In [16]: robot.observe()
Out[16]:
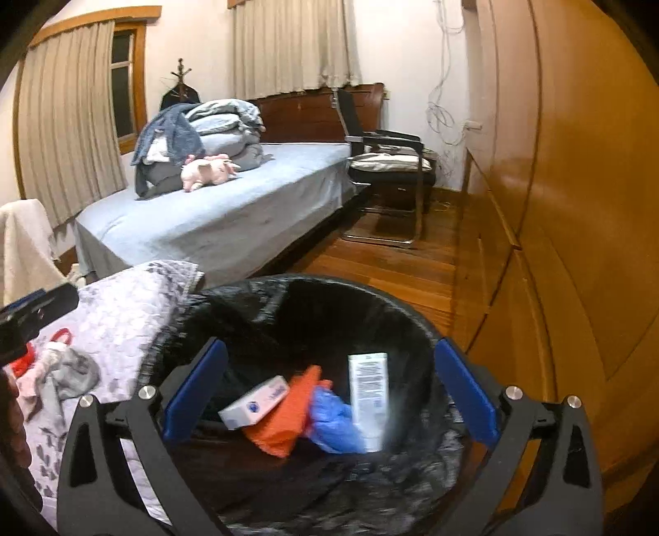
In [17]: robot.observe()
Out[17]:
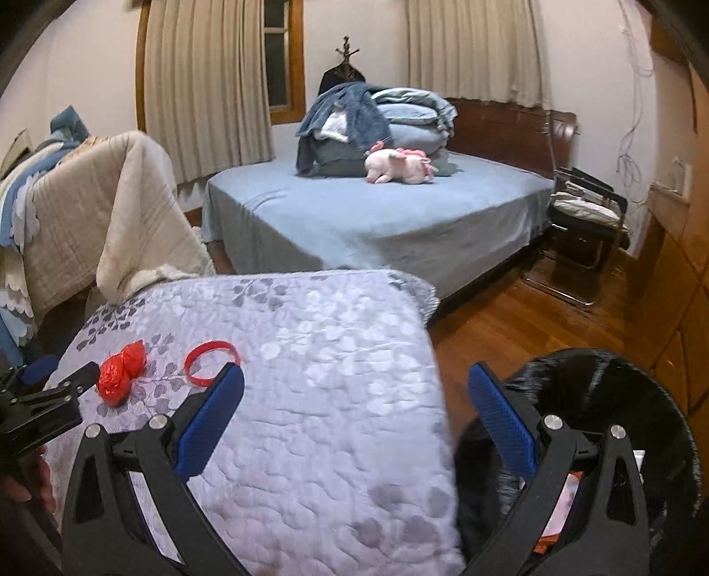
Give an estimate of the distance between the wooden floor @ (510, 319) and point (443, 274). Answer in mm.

Roughly 448 mm.

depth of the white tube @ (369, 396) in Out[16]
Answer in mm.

Roughly 287 mm.

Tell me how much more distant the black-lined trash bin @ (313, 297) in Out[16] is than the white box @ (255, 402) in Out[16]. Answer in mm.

Roughly 62 mm.

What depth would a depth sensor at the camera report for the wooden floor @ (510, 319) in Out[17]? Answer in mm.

Roughly 1039 mm.

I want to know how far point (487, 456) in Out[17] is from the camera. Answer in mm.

Roughly 155 mm.

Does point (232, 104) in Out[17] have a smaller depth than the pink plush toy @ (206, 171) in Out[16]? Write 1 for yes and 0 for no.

0

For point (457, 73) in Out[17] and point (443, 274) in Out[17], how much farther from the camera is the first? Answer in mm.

Roughly 875 mm.

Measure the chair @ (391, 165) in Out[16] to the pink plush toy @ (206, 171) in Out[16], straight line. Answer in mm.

Roughly 958 mm.

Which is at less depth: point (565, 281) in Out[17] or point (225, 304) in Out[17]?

Point (225, 304) in Out[17].

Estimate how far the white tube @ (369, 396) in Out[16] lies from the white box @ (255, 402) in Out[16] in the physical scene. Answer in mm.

Roughly 146 mm.

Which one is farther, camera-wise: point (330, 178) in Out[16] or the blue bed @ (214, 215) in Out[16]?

Point (330, 178) in Out[16].

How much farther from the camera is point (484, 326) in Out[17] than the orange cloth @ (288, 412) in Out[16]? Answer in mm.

726 mm.

